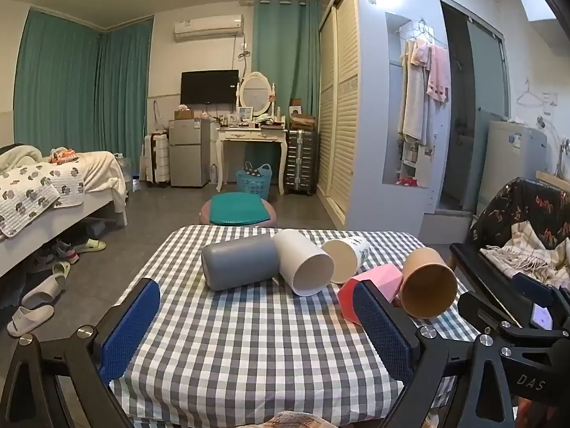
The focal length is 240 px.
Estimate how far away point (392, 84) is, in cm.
119.0
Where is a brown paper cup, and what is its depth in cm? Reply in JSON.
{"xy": [428, 288], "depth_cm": 30.3}
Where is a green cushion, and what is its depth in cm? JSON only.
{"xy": [232, 208], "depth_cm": 80.7}
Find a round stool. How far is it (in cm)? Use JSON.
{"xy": [204, 215], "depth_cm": 76.0}
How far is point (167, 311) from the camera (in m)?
0.292
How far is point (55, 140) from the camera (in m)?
2.207
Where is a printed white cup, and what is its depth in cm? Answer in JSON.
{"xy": [348, 253], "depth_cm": 34.3}
